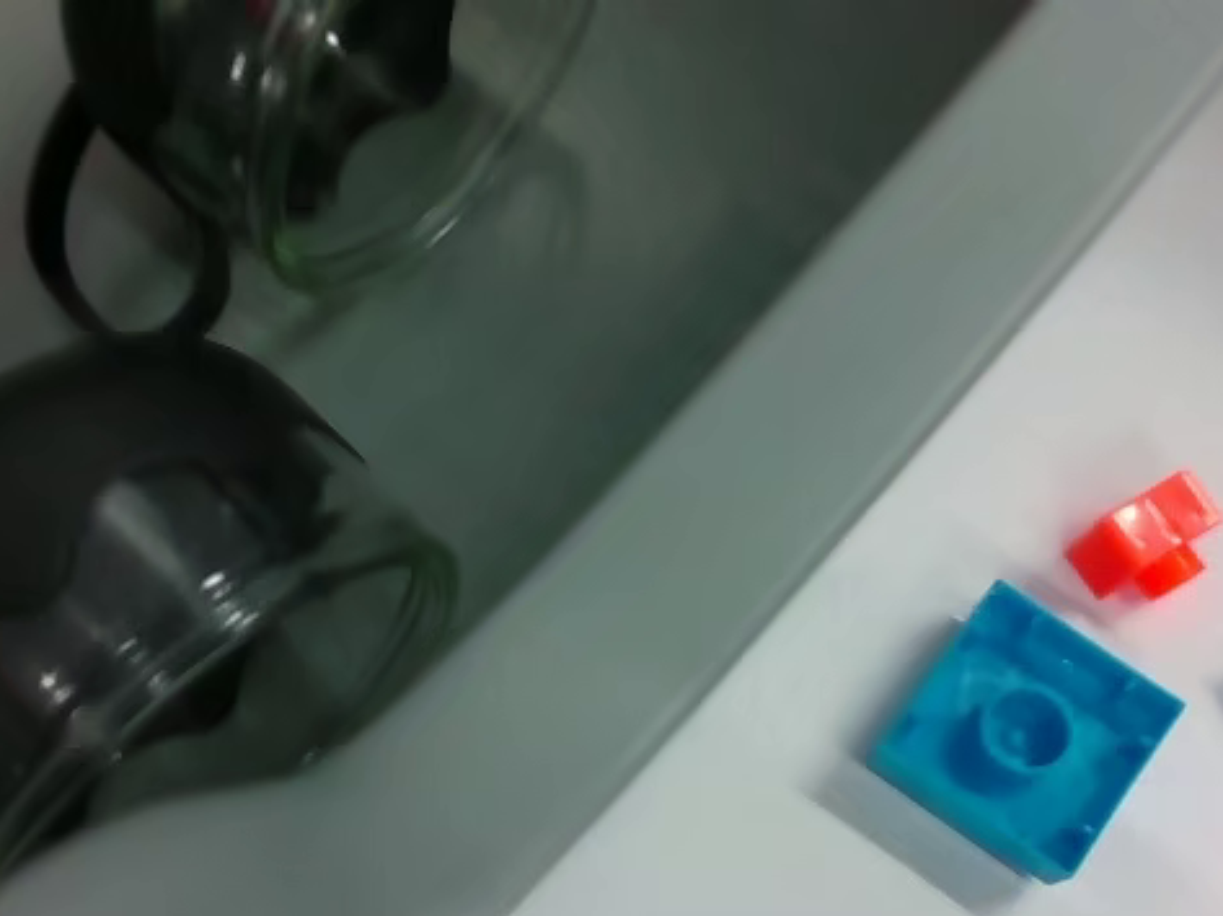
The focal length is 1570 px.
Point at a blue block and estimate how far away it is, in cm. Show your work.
Pixel: (1030, 730)
Edges: (959, 832), (1090, 639)
Size in the image = √((1090 - 959)² + (832 - 639)²) = 233 px
Physical size ≈ 3.4 cm
Distance = focal length · physical size / size in the image = 1570 · 3.4 / 233 = 22.9 cm
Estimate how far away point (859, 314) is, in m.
0.082
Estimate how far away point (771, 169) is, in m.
0.267
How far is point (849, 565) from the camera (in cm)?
24.6
